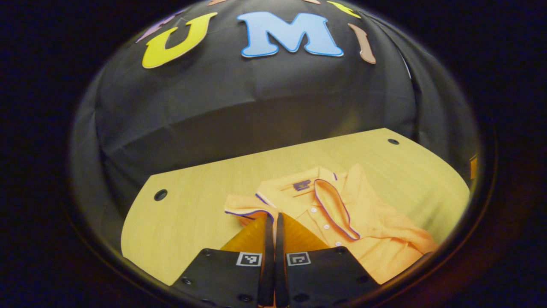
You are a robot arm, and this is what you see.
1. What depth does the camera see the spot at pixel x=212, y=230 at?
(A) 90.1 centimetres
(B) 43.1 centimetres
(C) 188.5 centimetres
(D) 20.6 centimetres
(D)
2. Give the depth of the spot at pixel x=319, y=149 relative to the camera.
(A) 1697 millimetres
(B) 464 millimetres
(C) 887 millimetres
(B)
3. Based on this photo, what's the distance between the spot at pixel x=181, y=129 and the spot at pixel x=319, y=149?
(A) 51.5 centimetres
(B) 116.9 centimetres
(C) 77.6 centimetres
(A)
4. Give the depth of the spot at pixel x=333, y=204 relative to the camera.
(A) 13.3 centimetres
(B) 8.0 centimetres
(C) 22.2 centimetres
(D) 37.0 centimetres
(C)
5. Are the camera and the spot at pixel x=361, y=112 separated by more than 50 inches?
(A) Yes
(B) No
(B)
